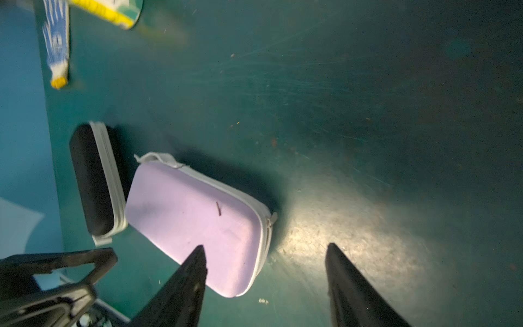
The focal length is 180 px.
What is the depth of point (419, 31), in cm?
12.5
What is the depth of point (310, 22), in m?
0.16
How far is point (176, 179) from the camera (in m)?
0.19
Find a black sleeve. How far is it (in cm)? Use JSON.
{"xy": [90, 181], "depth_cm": 28.9}
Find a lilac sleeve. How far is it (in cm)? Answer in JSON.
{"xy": [198, 224], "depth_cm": 17.2}
